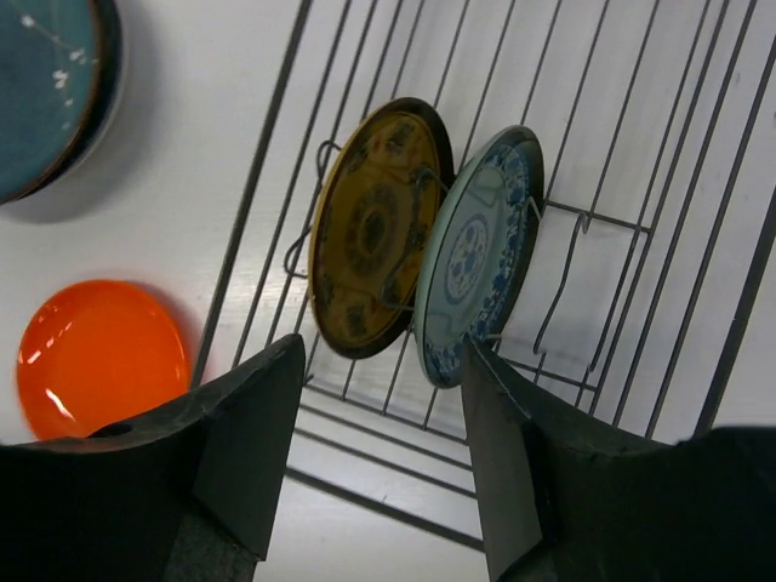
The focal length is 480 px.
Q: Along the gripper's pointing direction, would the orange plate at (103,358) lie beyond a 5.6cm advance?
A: yes
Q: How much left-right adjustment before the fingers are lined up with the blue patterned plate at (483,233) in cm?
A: right: 5.3cm
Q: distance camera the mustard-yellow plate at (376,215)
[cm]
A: 26.8cm
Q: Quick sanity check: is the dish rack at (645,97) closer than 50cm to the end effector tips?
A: yes
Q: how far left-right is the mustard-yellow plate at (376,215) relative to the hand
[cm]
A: left: 0.8cm
